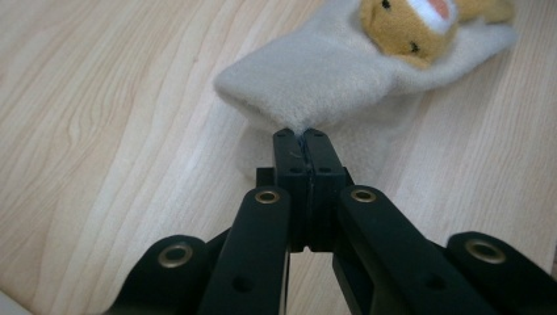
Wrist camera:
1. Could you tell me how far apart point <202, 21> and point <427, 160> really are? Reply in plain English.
As the crow flies, point <202, 21> to point <427, 160> is 17.8 cm.
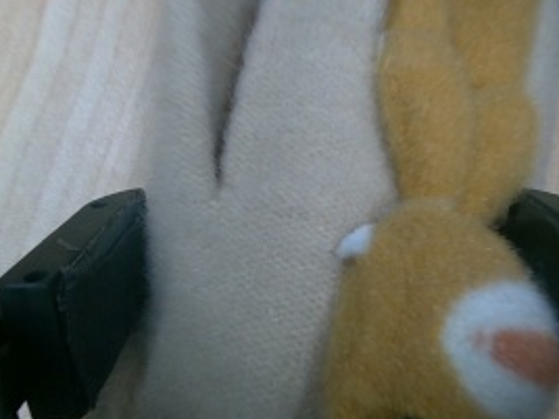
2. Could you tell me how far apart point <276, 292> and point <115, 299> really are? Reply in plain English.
As the crow flies, point <276, 292> to point <115, 299> is 2.9 cm.
